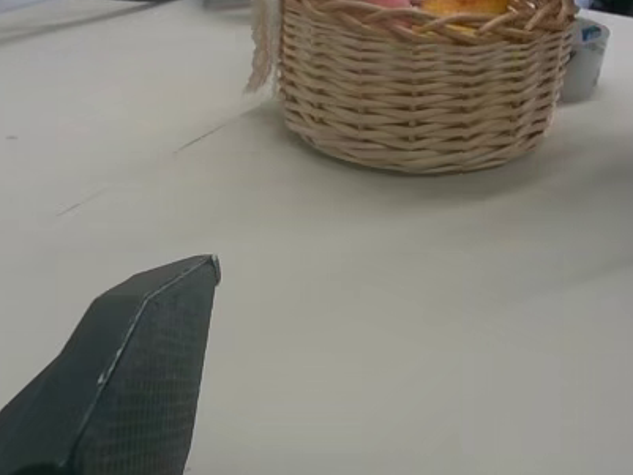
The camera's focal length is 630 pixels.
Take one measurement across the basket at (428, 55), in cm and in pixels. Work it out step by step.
Physical size ≈ 18.6 cm
Opposite edges: (276, 52), (566, 59)
Size in the image = √((566 − 276)² + (59 − 52)²) = 290 px
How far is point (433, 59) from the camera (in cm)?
35.2
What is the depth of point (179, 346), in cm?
8.3
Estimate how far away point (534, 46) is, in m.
0.366
